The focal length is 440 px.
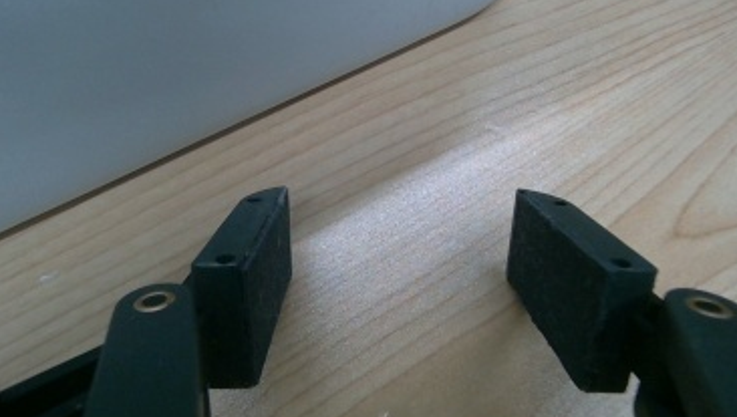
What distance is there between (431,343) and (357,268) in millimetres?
25

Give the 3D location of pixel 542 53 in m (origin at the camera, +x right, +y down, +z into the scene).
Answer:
(0.059, -0.053, 0.148)

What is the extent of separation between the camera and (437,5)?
5.31 inches

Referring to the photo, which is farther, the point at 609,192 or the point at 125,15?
the point at 609,192

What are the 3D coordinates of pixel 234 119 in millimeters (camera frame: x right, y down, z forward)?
(-38, -25, 123)

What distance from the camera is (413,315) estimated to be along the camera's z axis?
0.340ft

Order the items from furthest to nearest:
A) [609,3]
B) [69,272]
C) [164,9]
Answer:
1. [609,3]
2. [69,272]
3. [164,9]

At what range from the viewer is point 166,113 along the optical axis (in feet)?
0.351

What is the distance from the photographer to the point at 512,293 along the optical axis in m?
0.107

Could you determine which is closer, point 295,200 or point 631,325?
point 631,325

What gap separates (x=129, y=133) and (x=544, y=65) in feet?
0.417

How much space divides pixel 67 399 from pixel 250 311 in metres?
0.028

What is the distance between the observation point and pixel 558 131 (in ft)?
0.431

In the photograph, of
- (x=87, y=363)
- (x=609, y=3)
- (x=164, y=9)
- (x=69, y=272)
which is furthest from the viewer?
(x=609, y=3)

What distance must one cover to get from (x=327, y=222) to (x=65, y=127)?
0.064m

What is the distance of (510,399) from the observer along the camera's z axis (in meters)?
0.095

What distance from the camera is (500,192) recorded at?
120 mm

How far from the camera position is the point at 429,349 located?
100 mm

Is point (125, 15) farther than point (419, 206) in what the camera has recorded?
No

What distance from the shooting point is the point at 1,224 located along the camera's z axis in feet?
0.345

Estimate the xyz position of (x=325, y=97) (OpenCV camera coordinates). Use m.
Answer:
(-0.014, -0.035, 0.136)

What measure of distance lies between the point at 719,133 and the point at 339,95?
11.6cm

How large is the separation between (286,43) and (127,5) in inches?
1.56
